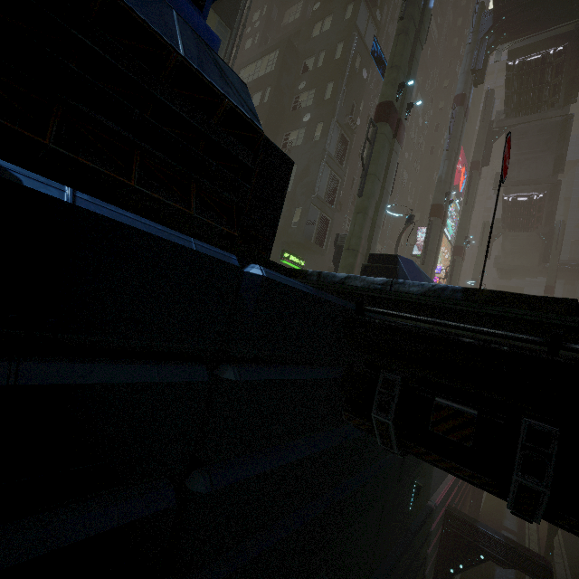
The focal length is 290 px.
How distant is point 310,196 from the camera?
18.3m

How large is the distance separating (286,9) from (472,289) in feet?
121

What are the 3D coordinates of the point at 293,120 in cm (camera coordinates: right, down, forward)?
(29, -1219, 2092)

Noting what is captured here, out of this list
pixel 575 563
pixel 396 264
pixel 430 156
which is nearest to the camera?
pixel 396 264

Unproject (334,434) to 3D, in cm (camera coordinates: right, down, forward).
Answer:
(65, 211, 421)

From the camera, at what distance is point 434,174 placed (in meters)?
35.9

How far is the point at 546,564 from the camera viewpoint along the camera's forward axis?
10.7 meters

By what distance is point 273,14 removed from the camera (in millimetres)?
27359

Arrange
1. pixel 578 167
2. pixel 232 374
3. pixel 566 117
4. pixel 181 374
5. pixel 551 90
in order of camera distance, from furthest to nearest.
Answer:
pixel 578 167
pixel 566 117
pixel 551 90
pixel 232 374
pixel 181 374

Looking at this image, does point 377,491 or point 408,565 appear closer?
point 377,491

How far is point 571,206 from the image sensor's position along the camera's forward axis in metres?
49.2

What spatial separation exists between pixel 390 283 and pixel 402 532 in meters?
9.46

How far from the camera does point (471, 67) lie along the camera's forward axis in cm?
2227

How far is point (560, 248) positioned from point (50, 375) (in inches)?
1830

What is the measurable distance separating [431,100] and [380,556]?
44957mm

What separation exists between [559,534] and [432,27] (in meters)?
49.7

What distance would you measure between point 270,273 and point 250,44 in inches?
1348

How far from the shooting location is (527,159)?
30703mm

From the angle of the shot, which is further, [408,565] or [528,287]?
[528,287]

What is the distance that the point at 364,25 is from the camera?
806 inches

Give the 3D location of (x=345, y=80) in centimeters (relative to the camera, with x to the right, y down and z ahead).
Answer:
(362, -1362, 1883)

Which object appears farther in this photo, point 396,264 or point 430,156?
point 430,156

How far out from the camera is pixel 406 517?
28.3ft
